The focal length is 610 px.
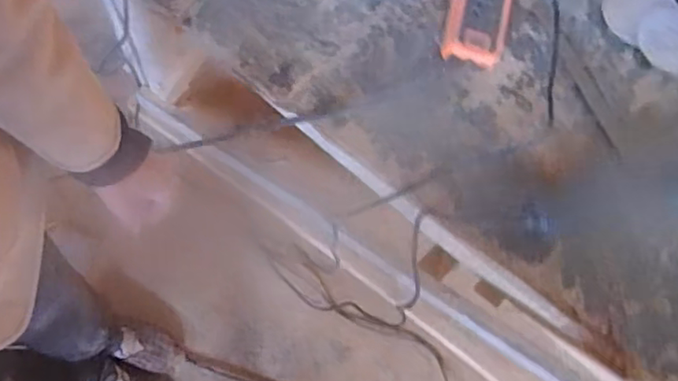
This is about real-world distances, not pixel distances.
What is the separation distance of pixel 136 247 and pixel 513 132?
86.1 cm

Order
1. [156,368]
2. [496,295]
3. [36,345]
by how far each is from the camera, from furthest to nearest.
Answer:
[156,368] → [496,295] → [36,345]

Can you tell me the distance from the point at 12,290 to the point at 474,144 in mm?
513

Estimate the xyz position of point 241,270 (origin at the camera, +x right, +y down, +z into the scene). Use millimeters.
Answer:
(-212, 172, 1285)

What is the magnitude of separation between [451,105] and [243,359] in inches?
29.16

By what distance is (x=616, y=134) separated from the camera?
75.9cm

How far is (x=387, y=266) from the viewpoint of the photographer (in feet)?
3.32

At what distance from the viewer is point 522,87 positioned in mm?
766

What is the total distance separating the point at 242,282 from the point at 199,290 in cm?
9.3

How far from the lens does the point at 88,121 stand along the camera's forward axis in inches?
17.27

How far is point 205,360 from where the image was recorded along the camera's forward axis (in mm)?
1220

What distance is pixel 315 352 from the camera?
4.088ft

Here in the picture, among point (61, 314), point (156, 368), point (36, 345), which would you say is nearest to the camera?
point (61, 314)

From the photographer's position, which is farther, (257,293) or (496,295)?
(257,293)

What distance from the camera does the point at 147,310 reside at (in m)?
1.24

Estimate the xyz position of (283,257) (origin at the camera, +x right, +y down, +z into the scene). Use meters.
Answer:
(-0.121, 0.145, 1.295)

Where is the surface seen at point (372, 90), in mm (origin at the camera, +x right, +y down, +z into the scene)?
(38, -119, 738)

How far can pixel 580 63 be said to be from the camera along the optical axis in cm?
79.3

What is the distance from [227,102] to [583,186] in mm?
929

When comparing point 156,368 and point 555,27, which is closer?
point 555,27

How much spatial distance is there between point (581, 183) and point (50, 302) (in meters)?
0.62

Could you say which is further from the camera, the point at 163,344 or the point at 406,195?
the point at 163,344

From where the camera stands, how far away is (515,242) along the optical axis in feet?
2.27
